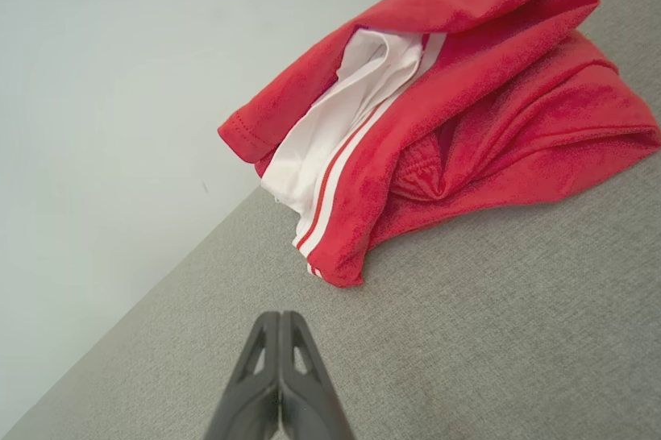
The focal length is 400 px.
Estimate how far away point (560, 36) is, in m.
0.183
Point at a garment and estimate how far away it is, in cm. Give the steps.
Position in the image: (453, 110)
Opposite edges: (272, 192), (593, 44)
Apparent span = sqrt((593 - 272)**2 + (192 - 44)**2) = 353 px
True span ~ 17.4 cm
Distance from the camera = focal length * true span / apparent span = 400 * 17.4 / 353 = 19.7 cm
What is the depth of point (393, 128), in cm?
19.9
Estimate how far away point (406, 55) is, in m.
0.205
